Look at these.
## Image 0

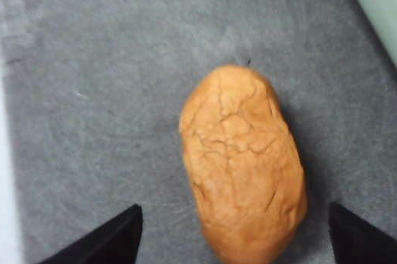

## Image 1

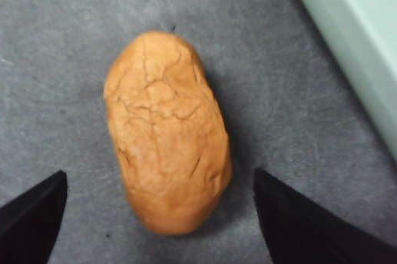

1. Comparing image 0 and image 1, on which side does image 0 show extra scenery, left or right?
Left.
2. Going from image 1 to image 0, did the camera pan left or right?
Left.
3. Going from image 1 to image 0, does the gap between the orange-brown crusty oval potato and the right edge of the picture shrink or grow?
Shrink.
